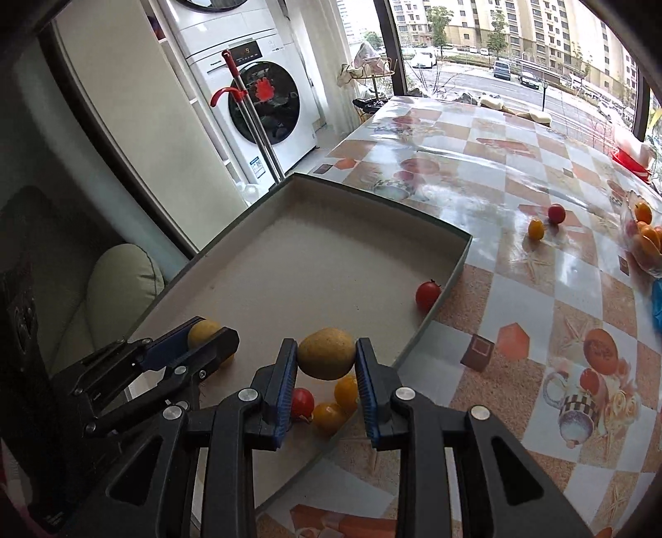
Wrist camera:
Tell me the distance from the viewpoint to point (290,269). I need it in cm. Approx. 23.8 cm.
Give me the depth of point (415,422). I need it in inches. Approx. 2.5 in.
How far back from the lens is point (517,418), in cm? Approx. 11.8 cm.
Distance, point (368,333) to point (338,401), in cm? Approx. 5.8 cm.
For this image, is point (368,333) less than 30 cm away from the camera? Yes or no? Yes.
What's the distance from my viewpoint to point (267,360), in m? Approx. 0.191 m.
